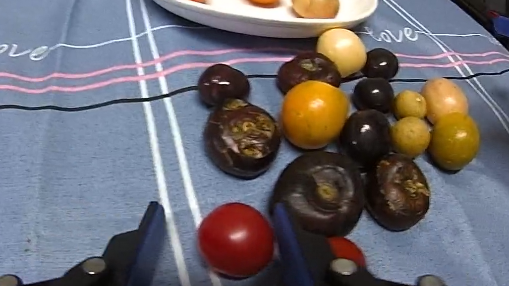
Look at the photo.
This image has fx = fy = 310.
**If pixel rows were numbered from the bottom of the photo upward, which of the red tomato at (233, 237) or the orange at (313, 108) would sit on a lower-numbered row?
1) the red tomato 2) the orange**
1) the red tomato

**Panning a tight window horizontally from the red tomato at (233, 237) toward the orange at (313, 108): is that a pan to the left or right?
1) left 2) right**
2) right

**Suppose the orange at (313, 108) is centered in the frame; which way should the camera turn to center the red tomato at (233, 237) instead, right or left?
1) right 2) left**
2) left

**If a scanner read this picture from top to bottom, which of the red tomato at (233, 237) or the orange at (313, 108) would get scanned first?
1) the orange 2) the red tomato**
1) the orange

